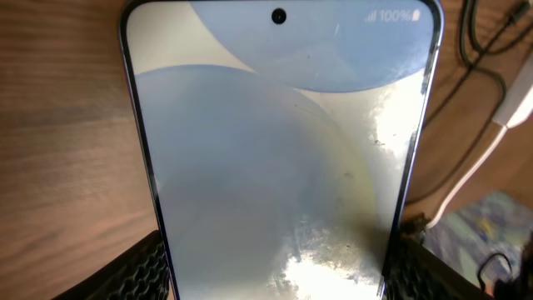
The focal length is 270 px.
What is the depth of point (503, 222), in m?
0.799
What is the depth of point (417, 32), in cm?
6.4
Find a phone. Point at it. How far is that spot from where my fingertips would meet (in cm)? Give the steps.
Where the fingertips would meet: pixel (264, 246), depth ≈ 9.5 cm
Phone: pixel (280, 84), depth ≈ 6.9 cm
Forward = object depth - fingertip depth = 6.9 - 9.5 = -2.6 cm
Right of the fingertips ≈ 0.4 cm
Down from the fingertips ≈ -5.0 cm
Total distance = √(forward² + right² + down²) = √((-2.6)² + 0.4² + (-5.0)²) = 5.6 cm
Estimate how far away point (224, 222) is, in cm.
8.5
